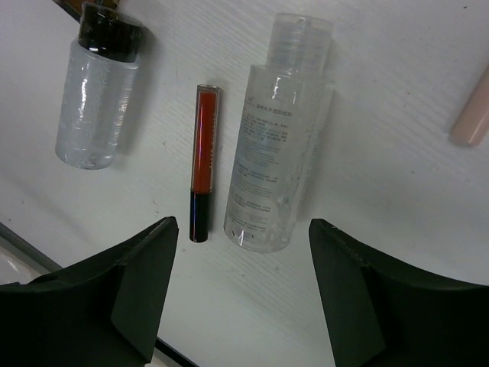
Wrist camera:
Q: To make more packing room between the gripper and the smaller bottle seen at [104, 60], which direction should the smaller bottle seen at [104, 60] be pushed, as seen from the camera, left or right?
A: left
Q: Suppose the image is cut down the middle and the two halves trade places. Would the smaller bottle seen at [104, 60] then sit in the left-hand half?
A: no
